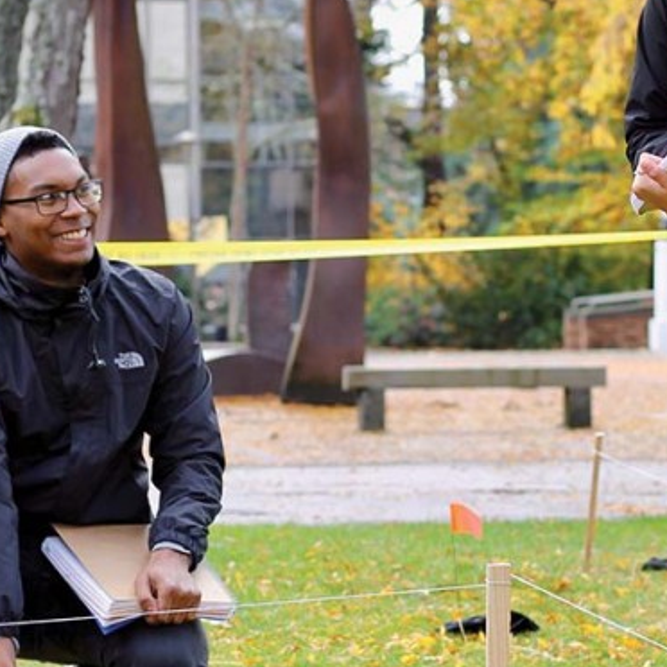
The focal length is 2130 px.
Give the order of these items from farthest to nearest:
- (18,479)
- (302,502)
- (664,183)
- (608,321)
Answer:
(608,321) → (302,502) → (18,479) → (664,183)

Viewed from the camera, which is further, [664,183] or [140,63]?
[140,63]

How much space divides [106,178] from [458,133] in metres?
15.9

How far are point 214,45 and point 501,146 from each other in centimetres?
604

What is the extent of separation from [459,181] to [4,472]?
102ft

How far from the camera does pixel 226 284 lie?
35.5m

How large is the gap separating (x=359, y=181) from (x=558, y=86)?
38.2ft

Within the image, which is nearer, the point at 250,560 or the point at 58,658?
the point at 58,658

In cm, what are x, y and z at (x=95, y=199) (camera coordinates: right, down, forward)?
(-54, -30, 487)

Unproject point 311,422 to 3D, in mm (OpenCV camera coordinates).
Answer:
(-180, 712, 17117)

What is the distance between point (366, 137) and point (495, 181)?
16.9 m

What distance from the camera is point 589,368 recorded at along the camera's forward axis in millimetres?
16748

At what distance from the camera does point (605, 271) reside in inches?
1340

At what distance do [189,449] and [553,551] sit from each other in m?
4.44

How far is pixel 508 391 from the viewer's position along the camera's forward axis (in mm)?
21153

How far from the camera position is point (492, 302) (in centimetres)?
3343

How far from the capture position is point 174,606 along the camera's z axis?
179 inches

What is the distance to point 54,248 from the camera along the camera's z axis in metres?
4.80

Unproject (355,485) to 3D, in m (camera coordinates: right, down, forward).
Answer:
(0.14, 0.91, 12.85)

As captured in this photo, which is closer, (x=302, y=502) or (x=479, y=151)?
(x=302, y=502)

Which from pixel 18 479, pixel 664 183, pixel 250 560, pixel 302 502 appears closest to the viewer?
pixel 664 183

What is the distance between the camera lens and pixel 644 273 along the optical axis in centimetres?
3390

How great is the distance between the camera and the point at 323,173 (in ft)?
59.7
